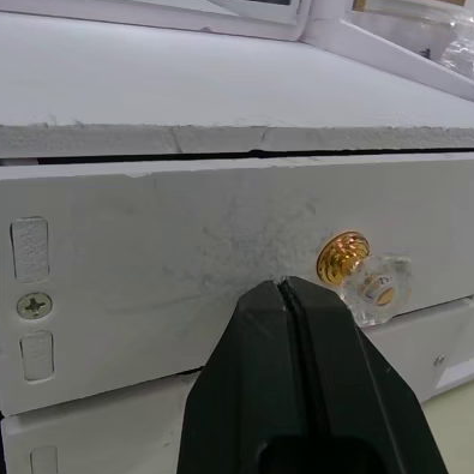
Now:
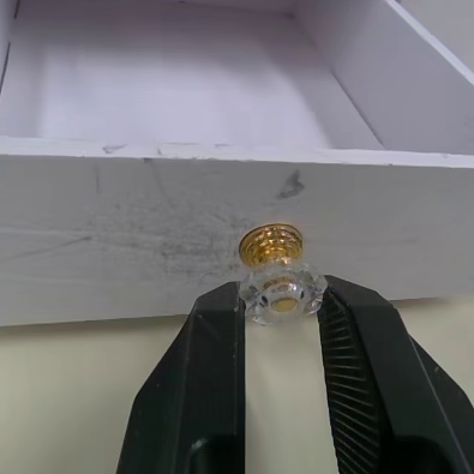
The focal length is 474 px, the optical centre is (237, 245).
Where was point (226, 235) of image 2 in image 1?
moved
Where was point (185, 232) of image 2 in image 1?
moved
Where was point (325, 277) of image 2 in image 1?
moved
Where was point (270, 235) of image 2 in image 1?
moved
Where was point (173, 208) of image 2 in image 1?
moved
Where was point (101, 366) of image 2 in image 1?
out of view
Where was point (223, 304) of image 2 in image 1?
on the gripper
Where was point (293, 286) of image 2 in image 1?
moved
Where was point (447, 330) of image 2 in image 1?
out of view
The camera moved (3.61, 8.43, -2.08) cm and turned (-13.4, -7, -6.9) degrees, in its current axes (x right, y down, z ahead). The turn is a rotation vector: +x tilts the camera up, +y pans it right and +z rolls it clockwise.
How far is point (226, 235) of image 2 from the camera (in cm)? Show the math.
In image 1: it moved, so can't triangulate
Estimated depth ≈ 9.9 cm
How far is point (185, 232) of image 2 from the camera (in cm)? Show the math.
In image 1: it moved, so can't triangulate
Estimated depth ≈ 9.6 cm
